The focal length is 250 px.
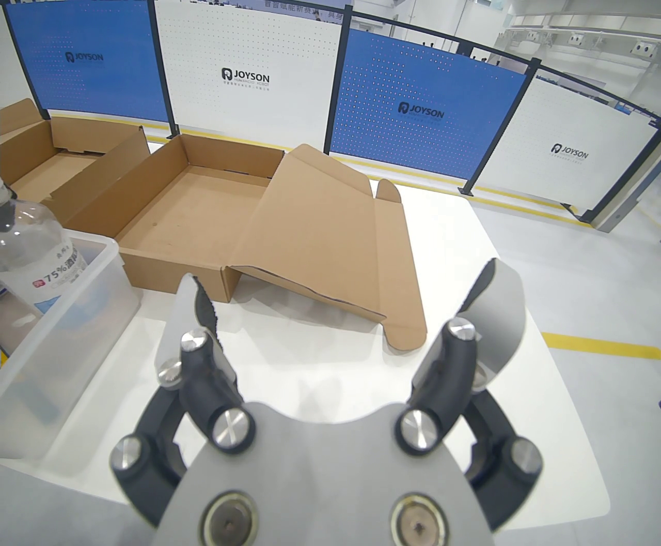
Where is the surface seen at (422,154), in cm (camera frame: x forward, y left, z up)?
(232.9, -88.0, 103.2)

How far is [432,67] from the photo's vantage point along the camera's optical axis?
1.829 m

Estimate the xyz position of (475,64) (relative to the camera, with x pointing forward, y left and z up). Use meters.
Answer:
(1.769, -1.100, 1.506)

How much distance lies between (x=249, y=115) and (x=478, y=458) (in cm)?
267.3

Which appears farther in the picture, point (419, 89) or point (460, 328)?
point (419, 89)

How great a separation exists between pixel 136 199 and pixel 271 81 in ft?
7.048

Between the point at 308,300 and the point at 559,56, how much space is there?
149.01 inches

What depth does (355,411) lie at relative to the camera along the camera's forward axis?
9.94 inches

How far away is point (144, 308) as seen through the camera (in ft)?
0.951

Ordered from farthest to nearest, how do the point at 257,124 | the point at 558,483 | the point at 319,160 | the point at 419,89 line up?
the point at 257,124 → the point at 419,89 → the point at 319,160 → the point at 558,483

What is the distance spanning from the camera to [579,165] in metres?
2.168

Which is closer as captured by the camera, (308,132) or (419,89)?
(419,89)

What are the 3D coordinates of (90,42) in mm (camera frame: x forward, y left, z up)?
(1805, 2036, 1868)

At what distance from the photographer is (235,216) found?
16.80 inches

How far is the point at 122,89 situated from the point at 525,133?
11.960ft

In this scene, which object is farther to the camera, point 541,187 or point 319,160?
point 541,187

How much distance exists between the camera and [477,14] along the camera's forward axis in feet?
7.347

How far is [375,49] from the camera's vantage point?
179.0cm

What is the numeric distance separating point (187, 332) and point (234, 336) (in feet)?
0.726

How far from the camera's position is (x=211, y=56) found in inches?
74.50

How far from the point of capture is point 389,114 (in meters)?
2.101

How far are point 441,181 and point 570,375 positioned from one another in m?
1.927

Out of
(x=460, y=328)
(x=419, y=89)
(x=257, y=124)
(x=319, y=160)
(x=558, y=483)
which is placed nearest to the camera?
(x=460, y=328)
